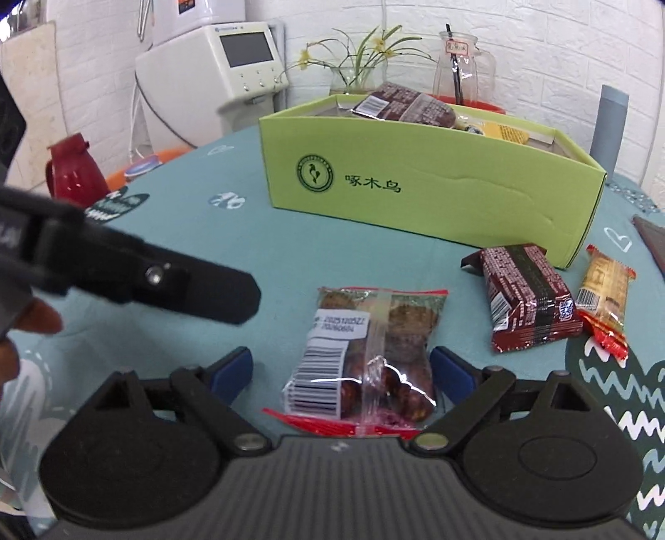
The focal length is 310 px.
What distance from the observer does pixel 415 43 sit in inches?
21.33

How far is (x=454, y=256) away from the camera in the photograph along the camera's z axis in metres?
0.23

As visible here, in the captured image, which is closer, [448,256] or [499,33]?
[448,256]

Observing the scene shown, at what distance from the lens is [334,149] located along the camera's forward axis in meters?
0.23

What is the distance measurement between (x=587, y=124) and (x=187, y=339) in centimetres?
77.5

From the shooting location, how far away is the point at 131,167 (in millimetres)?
662

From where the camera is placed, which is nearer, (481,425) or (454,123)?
(481,425)

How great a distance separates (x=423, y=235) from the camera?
9.71 inches

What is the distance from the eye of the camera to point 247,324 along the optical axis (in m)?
0.18

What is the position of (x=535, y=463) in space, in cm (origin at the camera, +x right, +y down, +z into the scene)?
(3.6, 3.5, 4.2)

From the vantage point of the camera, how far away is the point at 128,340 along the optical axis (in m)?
0.17

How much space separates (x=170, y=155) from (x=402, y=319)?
33.85 inches

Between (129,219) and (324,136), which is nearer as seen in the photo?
(324,136)

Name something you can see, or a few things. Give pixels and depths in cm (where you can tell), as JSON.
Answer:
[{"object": "small yellow-red packet", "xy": [604, 295], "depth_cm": 15.6}, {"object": "dark red packet", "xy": [528, 295], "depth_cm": 15.4}, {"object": "green snack box", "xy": [432, 195], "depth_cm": 22.0}, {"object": "red kettle", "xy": [75, 175]}, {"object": "flower vase", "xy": [357, 70], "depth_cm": 54.0}, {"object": "grey cylinder", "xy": [609, 124]}]

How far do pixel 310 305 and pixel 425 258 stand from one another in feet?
0.30

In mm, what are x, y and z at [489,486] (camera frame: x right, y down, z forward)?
(25, 36, 40)

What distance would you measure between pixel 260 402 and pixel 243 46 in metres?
0.80

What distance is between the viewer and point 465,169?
0.20 metres
